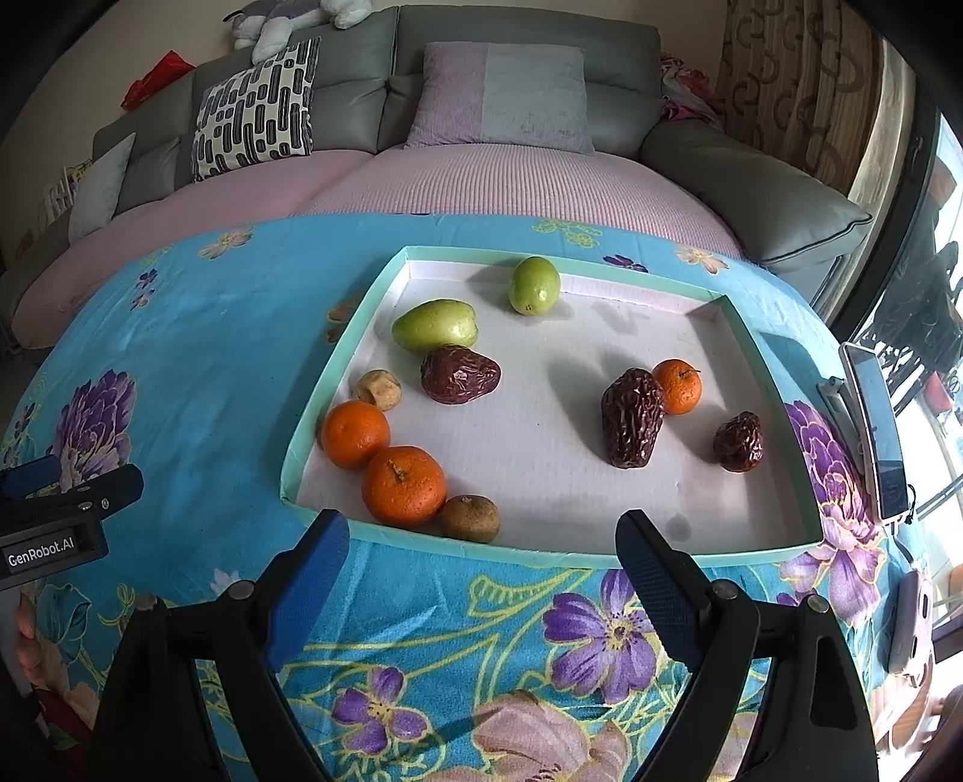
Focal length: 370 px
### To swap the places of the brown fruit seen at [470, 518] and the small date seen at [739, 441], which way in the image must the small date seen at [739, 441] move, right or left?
Left

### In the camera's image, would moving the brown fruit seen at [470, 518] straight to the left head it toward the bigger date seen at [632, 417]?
No

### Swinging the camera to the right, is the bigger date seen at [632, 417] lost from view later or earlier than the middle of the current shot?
Later

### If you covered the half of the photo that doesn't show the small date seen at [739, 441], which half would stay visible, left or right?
Right

